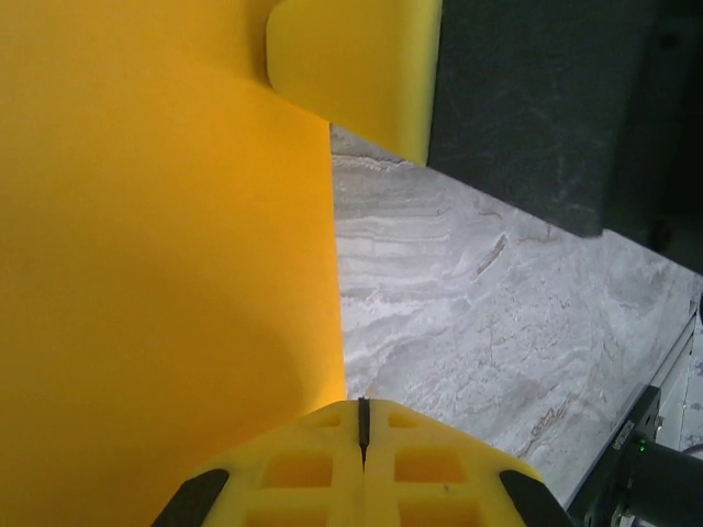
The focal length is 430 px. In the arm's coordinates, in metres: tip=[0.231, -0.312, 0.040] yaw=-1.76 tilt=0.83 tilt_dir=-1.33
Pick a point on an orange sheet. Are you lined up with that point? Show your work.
Orange sheet: pixel (169, 299)
Where the gripper would land, going straight down: (293, 390)
Gap right in the image ≈ -0.030 m
Gap up in the image ≈ 0.029 m
Image right, in the arm's axes = (cos(yaw), sin(yaw)) = (cos(-1.76), sin(-1.76)) = (-0.188, -0.982)
Image up, in the arm's axes = (-sin(yaw), cos(yaw)) = (0.982, -0.188)
Move = gap right × image right + gap up × image up = -0.030 × (-0.188, -0.982) + 0.029 × (0.982, -0.188) = (0.034, 0.024) m
Goal = tip + move = (0.231, -0.312) + (0.034, 0.024) = (0.265, -0.288) m
Length of the move = √(0.034² + 0.024²) = 0.042 m
Lined up (within 0.02 m)? 0.042 ≥ 0.02, so no
